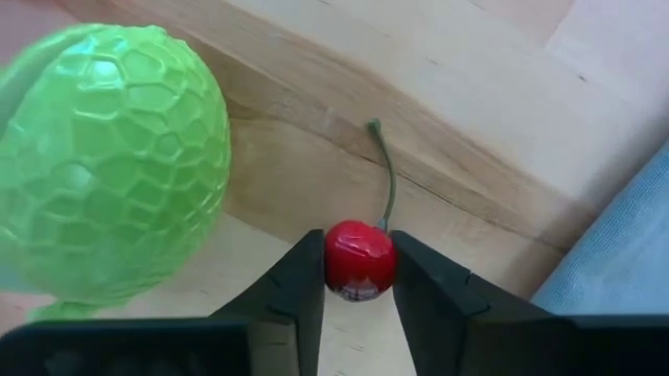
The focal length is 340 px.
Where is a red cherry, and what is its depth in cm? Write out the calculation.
Location: (360, 260)
Endpoints: (360, 220), (360, 300)
Apparent span = 300 - 220 = 80 px
Actual span ≈ 2.3 cm
Distance from the camera = focal length * actual span / apparent span = 340 * 2.3 / 80 = 9.8 cm
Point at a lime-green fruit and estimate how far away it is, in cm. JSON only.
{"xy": [110, 157], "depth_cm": 6.4}
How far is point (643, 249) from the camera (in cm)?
10.3
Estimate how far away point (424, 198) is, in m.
0.108
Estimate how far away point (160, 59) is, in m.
0.068
